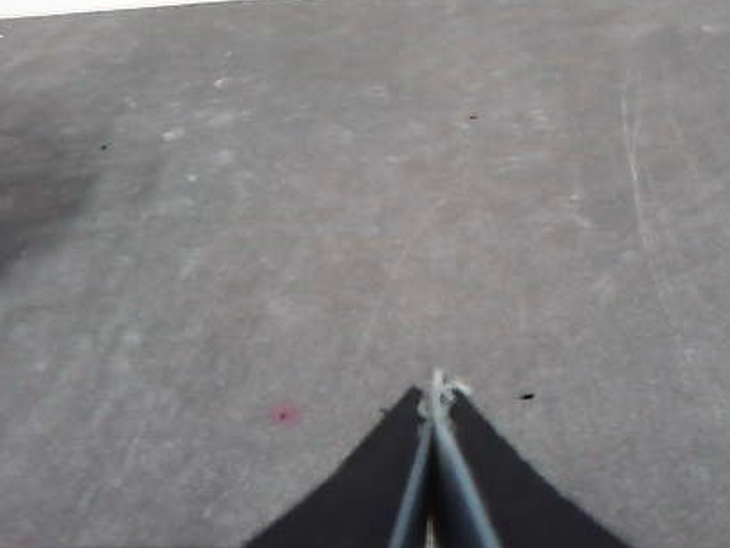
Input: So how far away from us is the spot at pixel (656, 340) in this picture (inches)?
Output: 12.0
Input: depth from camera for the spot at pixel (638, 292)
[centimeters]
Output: 33.0
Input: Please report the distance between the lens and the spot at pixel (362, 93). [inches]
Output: 20.8
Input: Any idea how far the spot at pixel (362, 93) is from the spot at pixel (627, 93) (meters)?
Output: 0.171
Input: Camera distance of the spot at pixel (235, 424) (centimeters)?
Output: 29.7
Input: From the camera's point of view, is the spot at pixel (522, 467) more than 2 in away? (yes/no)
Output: Yes.
